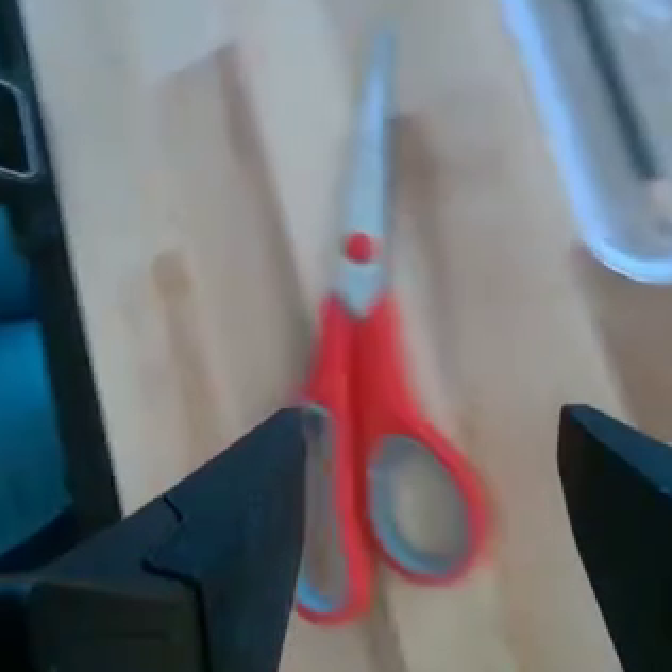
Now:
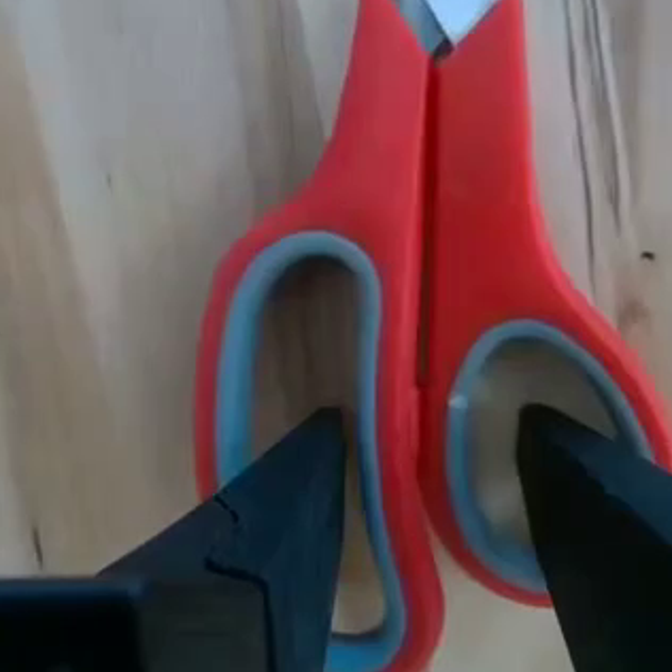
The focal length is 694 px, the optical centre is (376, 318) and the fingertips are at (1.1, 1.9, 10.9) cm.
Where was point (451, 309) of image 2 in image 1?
[368, 432]
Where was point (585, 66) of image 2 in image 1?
[430, 325]
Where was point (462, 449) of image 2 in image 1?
[381, 502]
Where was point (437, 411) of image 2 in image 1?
[365, 482]
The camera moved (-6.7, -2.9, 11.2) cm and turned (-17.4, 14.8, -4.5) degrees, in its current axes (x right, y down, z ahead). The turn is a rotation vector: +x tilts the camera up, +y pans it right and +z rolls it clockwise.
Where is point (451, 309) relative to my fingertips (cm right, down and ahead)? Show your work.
In image 1: (368, 432)
Lens distortion: small
Without the rotation = (368, 432) rotated by (17.4, -14.8, 4.5) degrees = (182, 211)
Disparity in x = 182 - 451 = -269 px
Pixels from centre = 182 - 376 = -194 px
Depth = (focal length * move right - pixels from centre * move ahead) / disparity = (694 * (-6.7) - (-194) * 11.2) / (-269) = (-4649.8 - (-2172.8)) / (-269) = -2477 / (-269) = 9.2 cm
Right of the camera = (x - centre x) * depth / focal length = (451 - 376) * 9.2 / 694 = 1.0 cm
Down from the camera = (y - centre y) * depth / focal length = (309 - 318) * 9.2 / 694 = -0.1 cm
From the fingertips = (right, down, depth) - fingertips = (1.0, -0.1, 9.2) - (1.1, 1.9, 10.9) = (-0.1, -2.0, -1.7) cm
Would closing now pinch that exact spot? no
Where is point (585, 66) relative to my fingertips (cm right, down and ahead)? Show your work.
In image 1: (430, 325)
Lens distortion: small
Without the rotation = (430, 325) rotated by (17.4, -14.8, 4.5) degrees = (254, 103)
Disparity in x = 254 - 585 = -331 px
Pixels from centre = 254 - 376 = -122 px
Depth = (focal length * move right - pixels from centre * move ahead) / disparity = (694 * (-6.7) - (-122) * 11.2) / (-331) = (-4649.8 - (-1366.4)) / (-331) = -3283.4 / (-331) = 9.9 cm
Right of the camera = (x - centre x) * depth / focal length = (585 - 376) * 9.9 / 694 = 3.0 cm
Down from the camera = (y - centre y) * depth / focal length = (66 - 318) * 9.9 / 694 = -3.6 cm
From the fingertips = (right, down, depth) - fingertips = (3.0, -3.6, 9.9) - (1.1, 1.9, 10.9) = (1.9, -5.5, -1.0) cm
Would closing now pinch that exact spot? no
